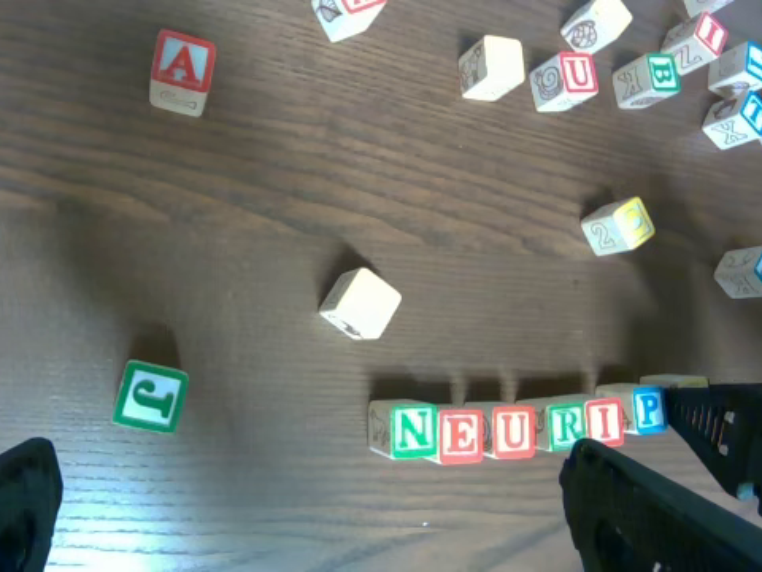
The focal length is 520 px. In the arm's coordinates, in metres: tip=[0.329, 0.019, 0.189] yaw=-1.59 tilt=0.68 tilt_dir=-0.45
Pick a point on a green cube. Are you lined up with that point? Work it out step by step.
Green cube: pixel (153, 388)
Where the gripper would land if lowered vertically: (185, 398)
Gap right in the picture ~ -0.019 m
Gap up in the picture ~ 0.007 m
Picture right, in the arm's axes = (cos(yaw), sin(yaw)) = (cos(-1.59), sin(-1.59)) = (-0.019, -1.000)
Picture up, in the arm's axes = (-sin(yaw), cos(yaw)) = (1.000, -0.019)
Move = gap right * picture right + gap up * picture up = -0.019 * (-0.019, -1.000) + 0.007 * (1.000, -0.019) = (0.007, 0.019) m
New position = tip + move = (0.329, 0.019) + (0.007, 0.019) = (0.336, 0.038) m
Length of the move = sqrt(0.007**2 + 0.019**2) = 0.02025 m
Lined up (within 0.02 m)? 0.02025 >= 0.02, so no
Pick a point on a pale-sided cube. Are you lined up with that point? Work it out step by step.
Pale-sided cube: pixel (491, 64)
Where the gripper would land if lowered vertically: (185, 398)
Gap right in the picture ~ 0.180 m
Gap up in the picture ~ 0.213 m
Picture right, in the arm's axes = (cos(yaw), sin(yaw)) = (cos(-1.59), sin(-1.59)) = (-0.019, -1.000)
Picture up, in the arm's axes = (-sin(yaw), cos(yaw)) = (1.000, -0.019)
Move = gap right * picture right + gap up * picture up = 0.180 * (-0.019, -1.000) + 0.213 * (1.000, -0.019) = (0.210, -0.184) m
New position = tip + move = (0.329, 0.019) + (0.210, -0.184) = (0.539, -0.165) m
Length of the move = sqrt(0.210**2 + (-0.184)**2) = 0.279 m
Lined up (within 0.02 m)? 0.279 >= 0.02, so no
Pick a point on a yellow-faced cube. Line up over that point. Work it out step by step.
Yellow-faced cube: pixel (618, 228)
Where the gripper would land if lowered vertically: (185, 398)
Gap right in the picture ~ 0.285 m
Gap up in the picture ~ 0.115 m
Picture right, in the arm's axes = (cos(yaw), sin(yaw)) = (cos(-1.59), sin(-1.59)) = (-0.019, -1.000)
Picture up, in the arm's axes = (-sin(yaw), cos(yaw)) = (1.000, -0.019)
Move = gap right * picture right + gap up * picture up = 0.285 * (-0.019, -1.000) + 0.115 * (1.000, -0.019) = (0.110, -0.287) m
New position = tip + move = (0.329, 0.019) + (0.110, -0.287) = (0.439, -0.268) m
Length of the move = sqrt(0.110**2 + (-0.287)**2) = 0.307 m
Lined up to begin with (within 0.02 m)? 0.307 >= 0.02, so no
